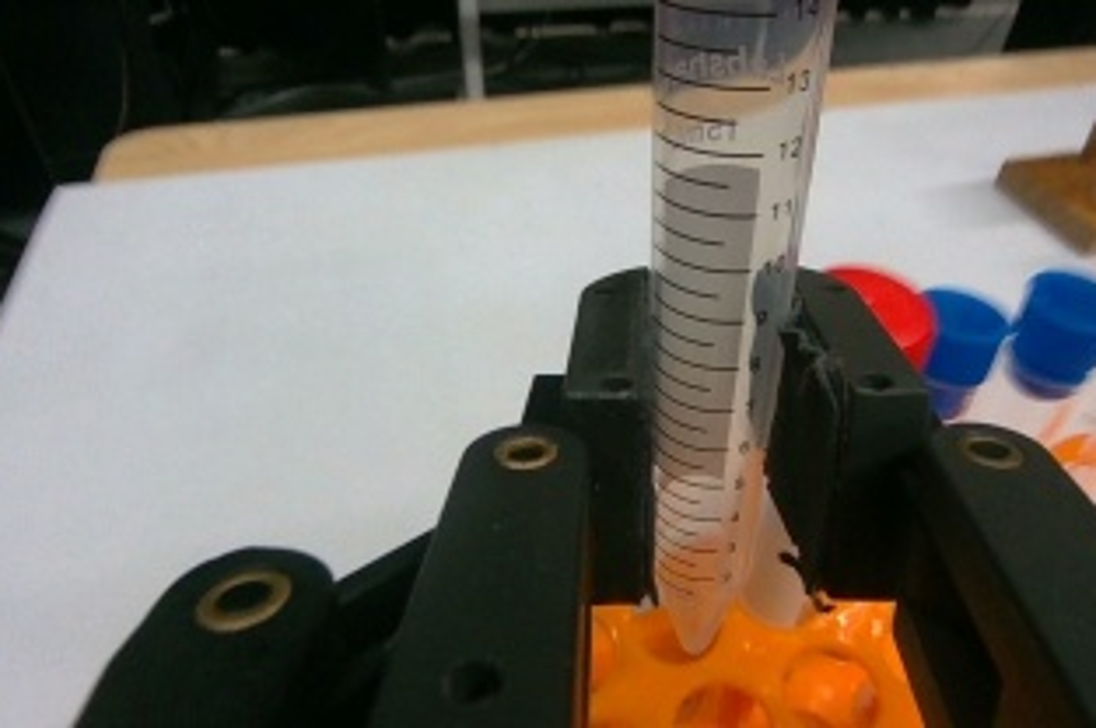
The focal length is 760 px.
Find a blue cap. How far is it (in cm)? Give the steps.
Position in the image: (1069, 316)
Opposite edges: (1032, 390), (1088, 278)
Apparent size = √((1088 - 1032)² + (390 - 278)²) = 125 px
Physical size ≈ 2.2 cm
Depth = focal length × physical size / apparent size = 760 × 2.2 / 125 = 13.4 cm
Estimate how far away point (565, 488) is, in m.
0.064
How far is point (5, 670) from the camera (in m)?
0.183
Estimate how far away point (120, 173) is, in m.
0.395
